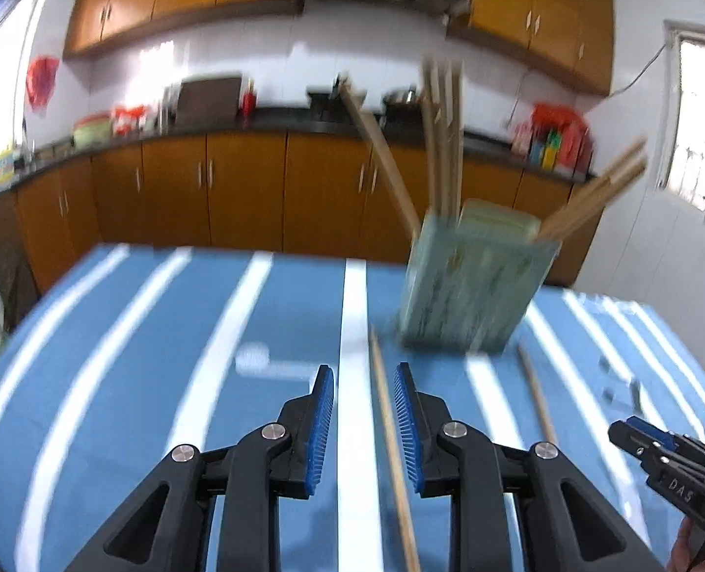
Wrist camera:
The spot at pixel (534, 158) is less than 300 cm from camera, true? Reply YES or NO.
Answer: YES
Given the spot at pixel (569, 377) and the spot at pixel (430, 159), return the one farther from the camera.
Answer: the spot at pixel (569, 377)
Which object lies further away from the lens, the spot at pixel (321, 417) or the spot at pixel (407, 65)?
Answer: the spot at pixel (407, 65)
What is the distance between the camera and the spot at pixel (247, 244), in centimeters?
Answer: 144.6 cm
